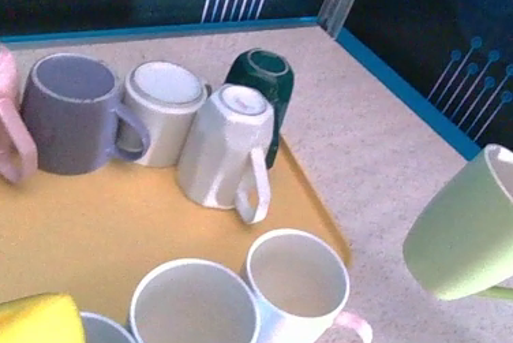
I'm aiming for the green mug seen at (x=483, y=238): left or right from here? right
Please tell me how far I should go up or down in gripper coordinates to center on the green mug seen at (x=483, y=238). 157 mm down
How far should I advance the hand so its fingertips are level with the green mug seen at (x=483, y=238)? 224 mm
